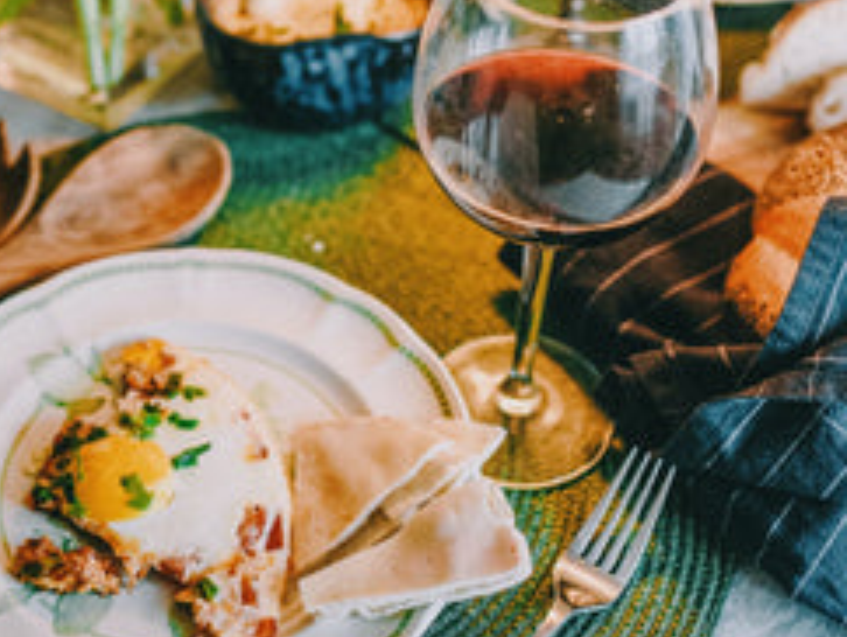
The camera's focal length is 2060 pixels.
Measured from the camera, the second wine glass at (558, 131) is 71.4 cm away.
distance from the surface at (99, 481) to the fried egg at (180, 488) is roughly 2.8 cm
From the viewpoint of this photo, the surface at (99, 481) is 72.2 cm away.
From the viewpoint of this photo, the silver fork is 73.2 cm away.
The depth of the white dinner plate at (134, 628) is 71.0 cm.
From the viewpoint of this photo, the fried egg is 72.2 cm away.
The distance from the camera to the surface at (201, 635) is 70.1 cm.
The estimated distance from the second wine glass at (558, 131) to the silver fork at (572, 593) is 16.6 cm.
